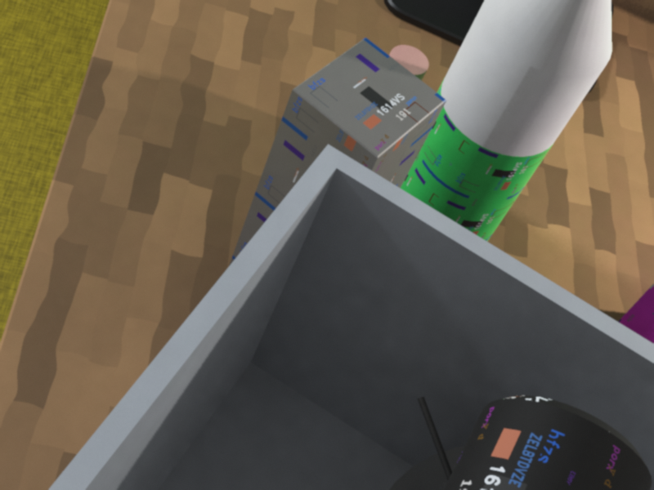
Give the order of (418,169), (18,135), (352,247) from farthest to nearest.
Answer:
(18,135), (418,169), (352,247)

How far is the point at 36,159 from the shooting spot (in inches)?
63.56

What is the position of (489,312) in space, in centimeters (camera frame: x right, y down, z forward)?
(9.1, 3.8, 60.2)

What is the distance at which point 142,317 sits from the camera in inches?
29.69

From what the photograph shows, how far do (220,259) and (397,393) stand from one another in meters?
0.185

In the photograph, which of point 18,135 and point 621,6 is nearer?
point 621,6

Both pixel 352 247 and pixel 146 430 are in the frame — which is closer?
pixel 146 430

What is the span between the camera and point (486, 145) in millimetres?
719

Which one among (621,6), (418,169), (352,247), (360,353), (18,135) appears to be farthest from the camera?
(18,135)

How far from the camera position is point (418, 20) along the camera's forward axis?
39.76 inches

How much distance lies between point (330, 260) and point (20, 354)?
0.226m

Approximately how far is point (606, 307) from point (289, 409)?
0.966 ft

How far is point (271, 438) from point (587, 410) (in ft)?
0.715

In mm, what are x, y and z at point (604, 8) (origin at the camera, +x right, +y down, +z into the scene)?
(168, -144, 654)

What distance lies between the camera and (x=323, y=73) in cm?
64.1

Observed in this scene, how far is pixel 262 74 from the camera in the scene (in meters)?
0.924

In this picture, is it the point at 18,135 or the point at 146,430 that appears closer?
the point at 146,430

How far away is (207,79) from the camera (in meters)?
0.903

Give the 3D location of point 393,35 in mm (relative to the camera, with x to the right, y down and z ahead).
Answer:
(62, -195, 1001)

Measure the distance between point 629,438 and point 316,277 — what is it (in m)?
0.205

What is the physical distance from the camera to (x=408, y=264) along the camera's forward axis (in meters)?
0.608

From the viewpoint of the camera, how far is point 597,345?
1.897 ft

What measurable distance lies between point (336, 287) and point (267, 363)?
0.385 ft
